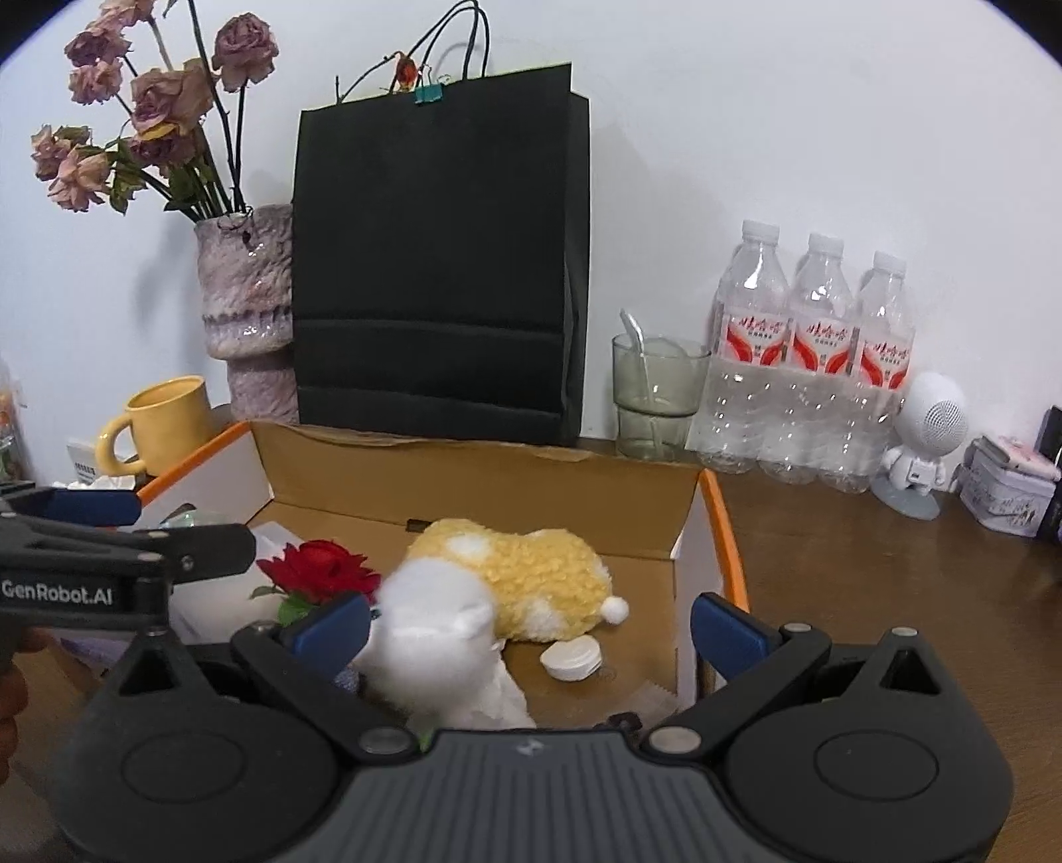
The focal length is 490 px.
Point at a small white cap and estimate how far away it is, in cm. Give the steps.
Pixel: (573, 660)
Edge pixels: (544, 667), (601, 652)
Span in pixels = √((601 − 544)² + (667 − 652)²) = 59 px
Physical span ≈ 2.9 cm
Depth = focal length × physical span / span in pixels = 490 × 2.9 / 59 = 24.1 cm
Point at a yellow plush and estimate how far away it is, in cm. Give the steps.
Pixel: (551, 588)
Edge pixels: (511, 638), (522, 535)
Span in pixels = √((522 − 511)² + (638 − 535)²) = 104 px
Physical span ≈ 5.1 cm
Depth = focal length × physical span / span in pixels = 490 × 5.1 / 104 = 24.0 cm
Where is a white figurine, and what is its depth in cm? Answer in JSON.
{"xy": [433, 654], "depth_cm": 16.6}
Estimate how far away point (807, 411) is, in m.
0.39
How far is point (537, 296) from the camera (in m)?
0.33
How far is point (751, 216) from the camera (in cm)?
36.8
